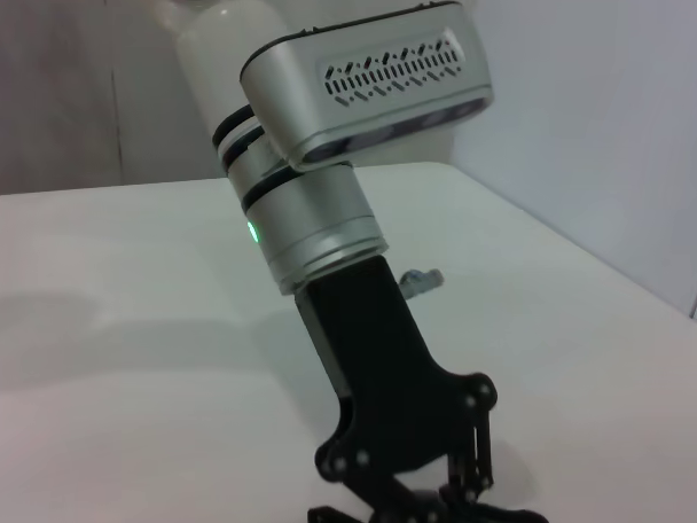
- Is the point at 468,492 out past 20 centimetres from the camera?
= Yes
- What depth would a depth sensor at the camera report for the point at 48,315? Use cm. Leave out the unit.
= 51.0
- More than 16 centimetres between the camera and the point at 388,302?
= Yes
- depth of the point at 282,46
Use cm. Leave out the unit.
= 25.5
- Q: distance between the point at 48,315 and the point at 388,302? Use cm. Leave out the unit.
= 32.0
